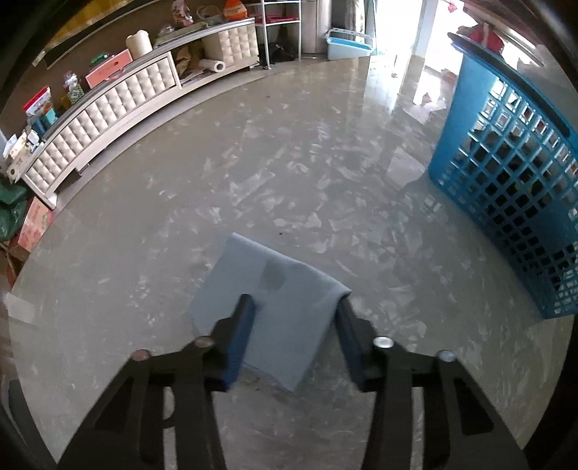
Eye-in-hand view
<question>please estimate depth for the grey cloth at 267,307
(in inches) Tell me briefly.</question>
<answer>The depth of the grey cloth at 267,307 is 4.6 inches.</answer>
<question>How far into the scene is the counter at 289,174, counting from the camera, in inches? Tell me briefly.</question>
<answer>Relative to the camera, the counter at 289,174 sits at a depth of 6.6 inches.</answer>
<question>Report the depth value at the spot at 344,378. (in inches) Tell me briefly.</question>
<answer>The spot at 344,378 lies at roughly 4.1 inches from the camera.</answer>
